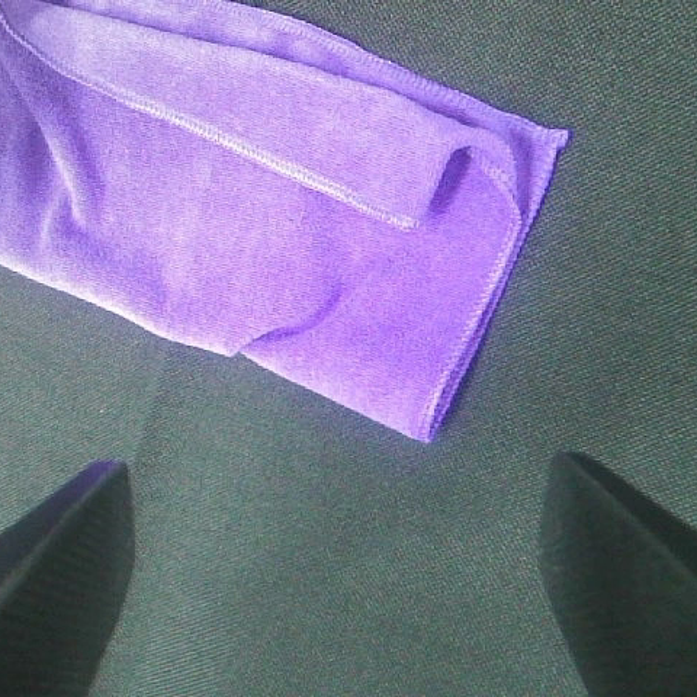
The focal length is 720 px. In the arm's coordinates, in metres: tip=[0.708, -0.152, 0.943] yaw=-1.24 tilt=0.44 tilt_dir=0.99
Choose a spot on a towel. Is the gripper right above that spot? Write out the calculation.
Towel: pixel (259, 217)
Going straight down, the gripper lands at: (461, 412)
Gap right in the image ≈ -0.087 m
Gap up in the image ≈ 0.080 m
Image right, in the arm's axes = (cos(yaw), sin(yaw)) = (cos(-1.24), sin(-1.24)) = (0.325, -0.946)
Image up, in the arm's axes = (-sin(yaw), cos(yaw)) = (0.946, 0.325)
Move = gap right × image right + gap up × image up = -0.087 × (0.325, -0.946) + 0.080 × (0.946, 0.325) = (0.047, 0.108) m
Goal = tip + move = (0.708, -0.152) + (0.047, 0.108) = (0.755, -0.044) m
Distance to move = √(0.047² + 0.108²) = 0.118 m
Lined up (within 0.02 m)? 0.118 ≥ 0.02, so no
